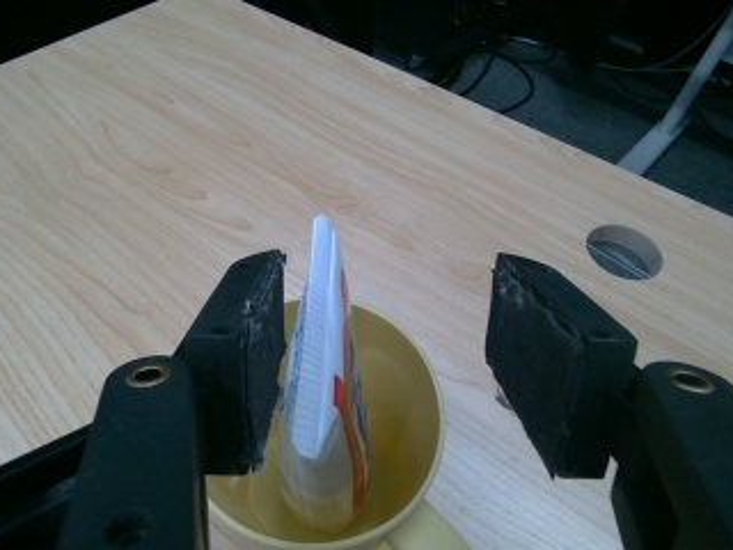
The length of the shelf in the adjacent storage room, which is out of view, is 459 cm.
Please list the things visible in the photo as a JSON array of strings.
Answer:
["yellow mug", "white package with orange and red markings", "black gripper fingers", "wooden table", "round hole in the tabletop", "black cables", "grey metal leg", "dark floor"]
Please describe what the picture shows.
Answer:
Two black gripper fingers are positioned on either side of a white package with orange and red markings, which stands inside a yellow mug on a light wooden table.
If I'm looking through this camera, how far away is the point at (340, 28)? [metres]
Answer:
I'd say 1.505 m.
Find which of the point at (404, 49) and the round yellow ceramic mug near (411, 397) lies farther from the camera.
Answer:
The point at (404, 49) lies farther out.
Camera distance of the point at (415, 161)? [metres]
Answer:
Close to 0.393 m.
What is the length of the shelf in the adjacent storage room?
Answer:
The shelf in the adjacent storage room is 459 cm long.
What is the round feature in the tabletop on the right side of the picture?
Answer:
It is a round hole in the tabletop.
